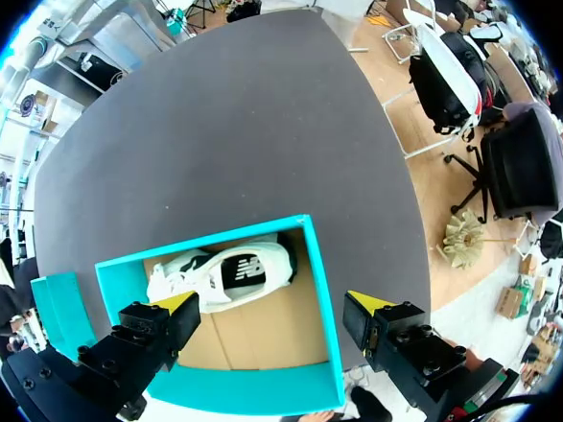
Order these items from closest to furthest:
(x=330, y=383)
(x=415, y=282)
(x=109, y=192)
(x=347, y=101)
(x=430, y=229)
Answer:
(x=330, y=383) → (x=415, y=282) → (x=347, y=101) → (x=109, y=192) → (x=430, y=229)

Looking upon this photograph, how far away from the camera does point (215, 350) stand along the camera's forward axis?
1.113 feet

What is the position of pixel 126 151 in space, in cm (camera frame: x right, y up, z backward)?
(-40.9, 16.5, -40.6)

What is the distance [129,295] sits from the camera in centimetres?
29.8

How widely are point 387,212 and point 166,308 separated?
0.370 m

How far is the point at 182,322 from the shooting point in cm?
7.7

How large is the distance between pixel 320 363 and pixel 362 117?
505 millimetres

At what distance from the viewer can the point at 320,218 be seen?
35.3cm

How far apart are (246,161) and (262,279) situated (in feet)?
0.707

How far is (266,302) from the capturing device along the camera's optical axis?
0.342 meters

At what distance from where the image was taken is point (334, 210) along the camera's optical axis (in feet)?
1.155

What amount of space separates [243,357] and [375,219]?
14.94 inches

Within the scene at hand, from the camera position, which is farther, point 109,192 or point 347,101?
point 109,192

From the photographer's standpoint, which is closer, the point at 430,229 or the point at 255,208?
the point at 255,208

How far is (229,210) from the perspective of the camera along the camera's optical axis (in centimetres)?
36.7

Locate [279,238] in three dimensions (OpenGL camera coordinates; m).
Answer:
(-0.003, -0.047, -0.346)

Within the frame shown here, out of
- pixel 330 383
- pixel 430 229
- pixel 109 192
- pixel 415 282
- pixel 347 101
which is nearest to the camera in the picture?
pixel 330 383

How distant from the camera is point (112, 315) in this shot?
232 millimetres

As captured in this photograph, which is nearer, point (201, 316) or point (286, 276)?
point (286, 276)

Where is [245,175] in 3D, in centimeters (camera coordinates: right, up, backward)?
(-6.7, 6.5, -37.0)

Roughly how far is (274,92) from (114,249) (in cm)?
54.5

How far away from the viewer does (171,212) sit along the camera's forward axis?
1.238 ft

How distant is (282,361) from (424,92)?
1.129 meters
